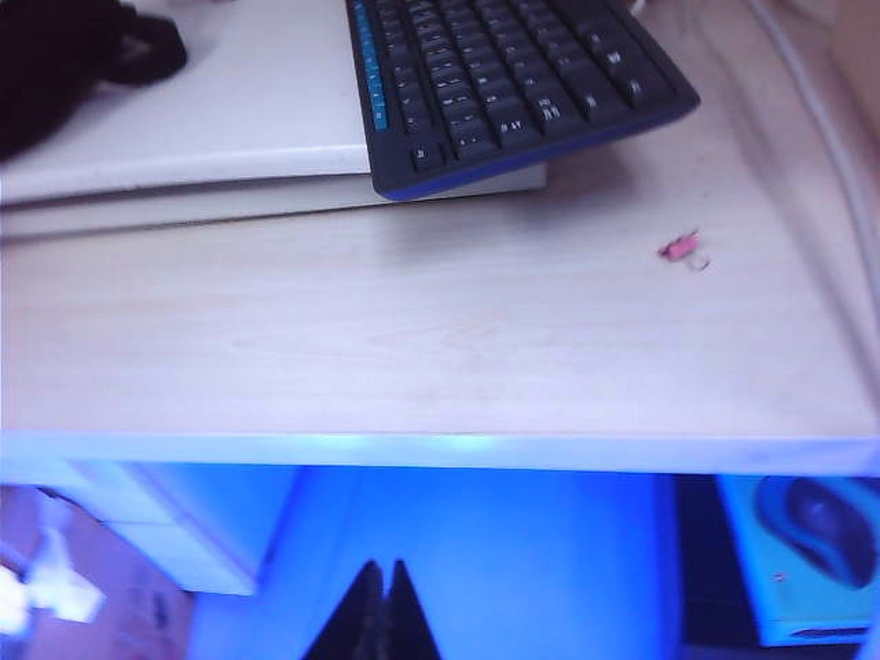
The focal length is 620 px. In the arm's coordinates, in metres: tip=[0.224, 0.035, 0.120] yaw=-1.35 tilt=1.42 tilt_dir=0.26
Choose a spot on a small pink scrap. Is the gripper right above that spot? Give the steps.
Small pink scrap: pixel (681, 250)
Going straight down, the gripper lands: below the image
Error right in the image ≈ 0.098 m
Error up in the image ≈ 0.208 m
Image right, in the arm's axes = (cos(yaw), sin(yaw)) = (cos(-1.35), sin(-1.35)) = (0.219, -0.976)
Image up, in the arm's axes = (-sin(yaw), cos(yaw)) = (0.976, 0.219)
Move = error right × image right + error up × image up = 0.098 × (0.219, -0.976) + 0.208 × (0.976, 0.219) = (0.224, -0.050) m
New position = tip + move = (0.224, 0.035) + (0.224, -0.050) = (0.448, -0.015) m
Distance to move = √(0.224² + (-0.050)²) = 0.230 m
Lined up (within 0.02 m)? 0.230 ≥ 0.02, so no
